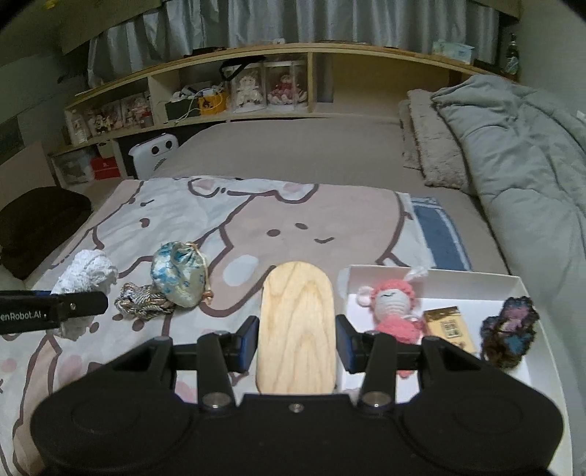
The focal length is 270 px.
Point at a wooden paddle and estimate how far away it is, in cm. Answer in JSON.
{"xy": [296, 361], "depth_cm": 11.6}
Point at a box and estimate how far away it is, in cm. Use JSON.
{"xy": [479, 294], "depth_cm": 33.6}
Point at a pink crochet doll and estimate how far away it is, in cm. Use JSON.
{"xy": [391, 301], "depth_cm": 29.5}
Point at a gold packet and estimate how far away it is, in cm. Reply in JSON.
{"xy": [446, 323], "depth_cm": 28.9}
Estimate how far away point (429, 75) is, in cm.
94.5
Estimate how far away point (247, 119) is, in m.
1.00
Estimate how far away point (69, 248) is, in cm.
42.6
